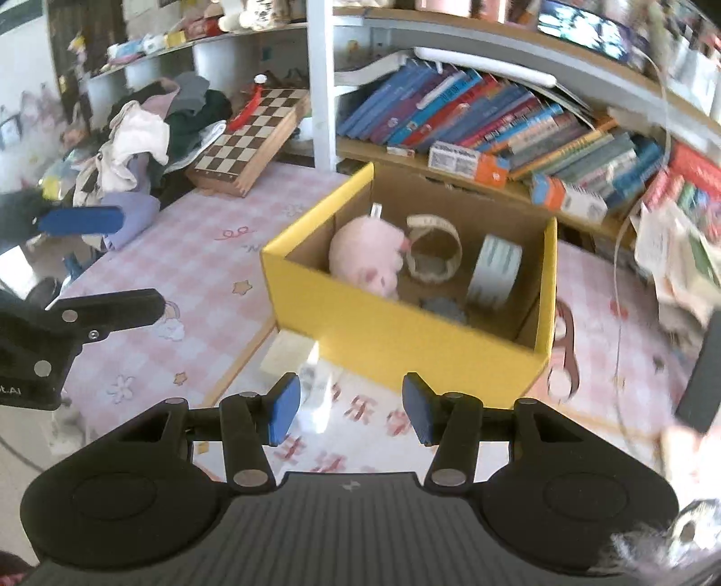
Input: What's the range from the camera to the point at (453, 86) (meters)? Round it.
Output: Around 0.49 m.
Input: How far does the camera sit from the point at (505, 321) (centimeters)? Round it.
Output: 36 cm.
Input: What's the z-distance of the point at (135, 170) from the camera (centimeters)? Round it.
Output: 52 cm from the camera.
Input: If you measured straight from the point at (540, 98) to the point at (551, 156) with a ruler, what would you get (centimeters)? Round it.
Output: Roughly 11 cm.
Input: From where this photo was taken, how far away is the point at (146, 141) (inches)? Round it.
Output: 20 in, roughly.
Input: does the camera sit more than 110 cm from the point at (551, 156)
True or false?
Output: false
